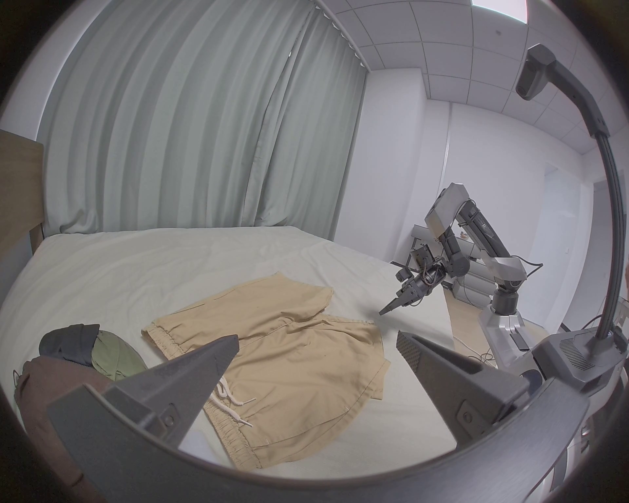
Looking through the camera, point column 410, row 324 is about 48.8 centimeters away.
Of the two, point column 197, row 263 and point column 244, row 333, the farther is point column 197, row 263.
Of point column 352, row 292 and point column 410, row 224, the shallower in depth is point column 352, row 292.
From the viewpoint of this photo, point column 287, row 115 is 118.4 centimeters away.
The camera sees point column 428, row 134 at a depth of 195.1 centimeters.
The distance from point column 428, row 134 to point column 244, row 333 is 318.2 centimeters.
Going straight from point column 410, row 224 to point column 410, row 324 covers 225.6 centimeters.
